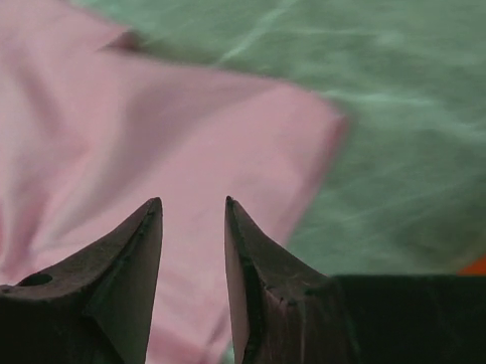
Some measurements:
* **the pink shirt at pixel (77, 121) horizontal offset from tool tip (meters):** 0.07 left
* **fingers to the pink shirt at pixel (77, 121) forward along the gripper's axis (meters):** 0.09
